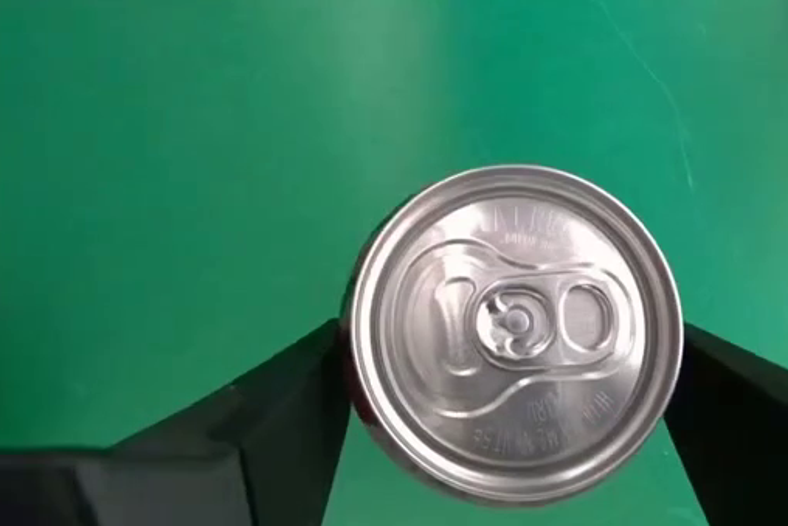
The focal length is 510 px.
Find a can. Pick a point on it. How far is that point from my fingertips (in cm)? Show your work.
Where the fingertips would meet: at (515, 343), depth ~ 10.9 cm
Can: at (512, 325), depth ~ 8.8 cm
Ahead = object depth - fingertip depth = 8.8 - 10.9 = -2.1 cm
Right of the fingertips ~ -0.2 cm
Down from the fingertips ~ -0.7 cm
Straight-line distance = sqrt(ahead**2 + right**2 + down**2) = sqrt((-2.1)**2 + (-0.2)**2 + (-0.7)**2) = 2.2 cm
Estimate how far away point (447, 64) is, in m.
0.222
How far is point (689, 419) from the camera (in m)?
0.091
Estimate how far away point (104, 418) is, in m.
0.191
